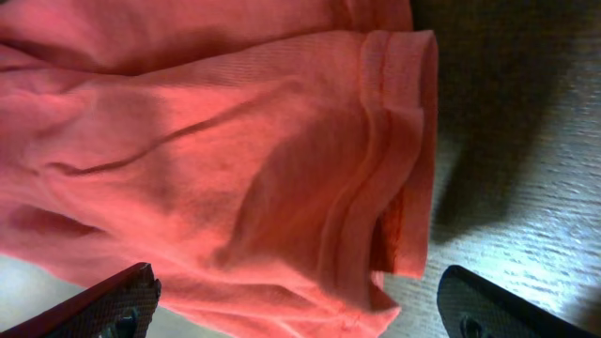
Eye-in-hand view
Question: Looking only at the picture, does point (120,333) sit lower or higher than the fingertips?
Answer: lower

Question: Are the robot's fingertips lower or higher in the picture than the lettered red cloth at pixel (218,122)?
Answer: lower

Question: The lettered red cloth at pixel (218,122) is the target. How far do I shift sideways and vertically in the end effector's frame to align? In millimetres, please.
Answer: left: 26, up: 43

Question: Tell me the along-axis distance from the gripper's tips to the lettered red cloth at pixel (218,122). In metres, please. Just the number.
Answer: 0.026

